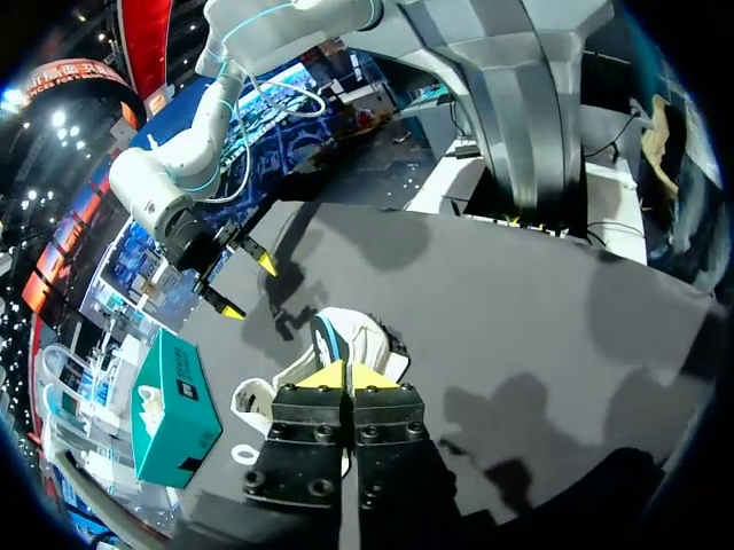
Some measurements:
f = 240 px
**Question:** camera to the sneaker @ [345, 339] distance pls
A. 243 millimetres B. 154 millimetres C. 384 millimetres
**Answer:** A. 243 millimetres

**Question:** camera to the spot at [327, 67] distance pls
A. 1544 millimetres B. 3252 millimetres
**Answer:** B. 3252 millimetres

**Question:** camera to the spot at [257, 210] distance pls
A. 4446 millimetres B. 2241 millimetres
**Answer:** B. 2241 millimetres

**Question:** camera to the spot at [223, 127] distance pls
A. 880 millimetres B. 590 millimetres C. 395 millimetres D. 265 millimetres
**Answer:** C. 395 millimetres

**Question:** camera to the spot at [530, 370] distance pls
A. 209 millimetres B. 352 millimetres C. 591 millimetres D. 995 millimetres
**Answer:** A. 209 millimetres

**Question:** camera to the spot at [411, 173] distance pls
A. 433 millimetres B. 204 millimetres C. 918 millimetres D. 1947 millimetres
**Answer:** D. 1947 millimetres

